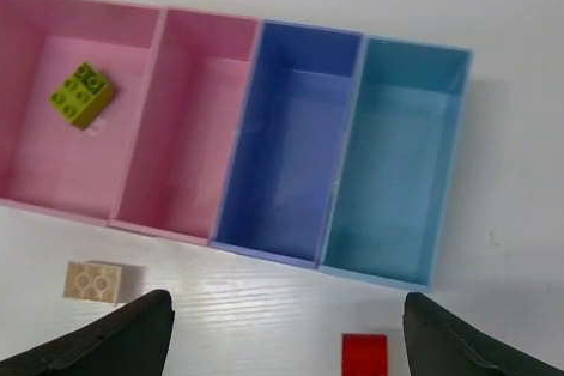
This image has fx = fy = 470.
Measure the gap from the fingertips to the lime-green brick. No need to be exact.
34 centimetres
